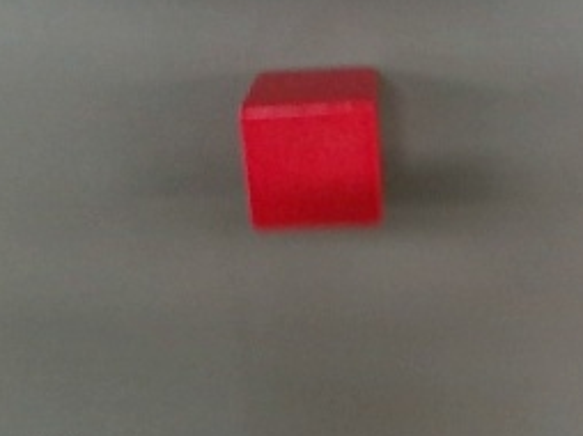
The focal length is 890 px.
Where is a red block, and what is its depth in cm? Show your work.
Pixel: (315, 145)
Opposite edges: (242, 153), (382, 145)
Span in the image = sqrt((382 - 242)^2 + (153 - 145)^2) = 140 px
Real span ≈ 5.1 cm
Distance from the camera = focal length * real span / span in the image = 890 * 5.1 / 140 = 32.4 cm
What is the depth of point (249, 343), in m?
0.407
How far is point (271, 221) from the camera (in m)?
0.333
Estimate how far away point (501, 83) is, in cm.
37.0
